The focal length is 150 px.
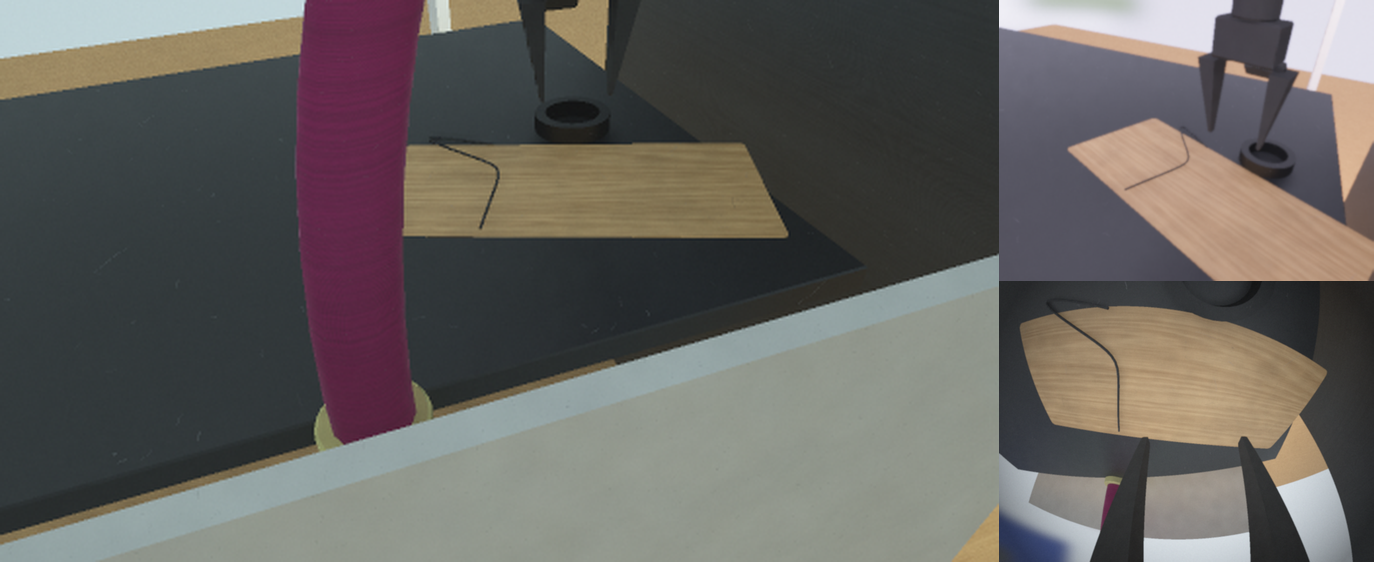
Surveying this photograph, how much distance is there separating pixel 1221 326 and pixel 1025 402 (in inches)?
15.50

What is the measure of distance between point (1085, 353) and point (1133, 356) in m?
0.07

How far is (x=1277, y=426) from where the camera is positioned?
0.27 metres

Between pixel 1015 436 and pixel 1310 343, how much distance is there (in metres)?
0.79

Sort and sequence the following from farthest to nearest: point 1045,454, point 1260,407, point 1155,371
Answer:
point 1045,454
point 1260,407
point 1155,371

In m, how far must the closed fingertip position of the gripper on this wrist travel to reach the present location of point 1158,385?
0.11

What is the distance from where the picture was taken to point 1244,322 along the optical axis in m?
0.14

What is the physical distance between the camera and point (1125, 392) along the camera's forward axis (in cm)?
20.5

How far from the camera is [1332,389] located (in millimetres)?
265

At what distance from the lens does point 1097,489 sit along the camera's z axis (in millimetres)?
595

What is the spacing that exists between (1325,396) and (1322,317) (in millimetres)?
220

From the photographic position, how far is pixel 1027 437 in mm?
283

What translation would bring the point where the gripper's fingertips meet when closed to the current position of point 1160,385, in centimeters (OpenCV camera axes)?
(-4.2, -6.4, 7.7)

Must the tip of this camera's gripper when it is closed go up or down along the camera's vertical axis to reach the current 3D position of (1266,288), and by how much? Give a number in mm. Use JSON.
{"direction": "up", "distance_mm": 140}

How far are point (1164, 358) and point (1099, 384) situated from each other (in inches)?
4.03

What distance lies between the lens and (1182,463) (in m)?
0.35

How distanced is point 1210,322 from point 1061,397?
0.837 ft

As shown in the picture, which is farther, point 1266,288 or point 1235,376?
point 1235,376

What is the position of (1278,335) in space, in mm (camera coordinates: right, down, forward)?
(114, -107, 145)

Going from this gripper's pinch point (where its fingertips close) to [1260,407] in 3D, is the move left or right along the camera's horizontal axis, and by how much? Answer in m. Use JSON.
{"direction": "right", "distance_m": 0.114}

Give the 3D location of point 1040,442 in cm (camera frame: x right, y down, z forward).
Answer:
(-42.2, 5.9, 29.7)

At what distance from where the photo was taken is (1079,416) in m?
0.23

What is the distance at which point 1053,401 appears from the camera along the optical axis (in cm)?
20.4

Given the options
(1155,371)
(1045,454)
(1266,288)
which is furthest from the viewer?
(1045,454)

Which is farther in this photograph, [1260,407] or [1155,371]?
[1260,407]

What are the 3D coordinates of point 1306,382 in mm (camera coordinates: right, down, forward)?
(197, -63, 193)

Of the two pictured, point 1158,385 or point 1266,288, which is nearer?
point 1266,288
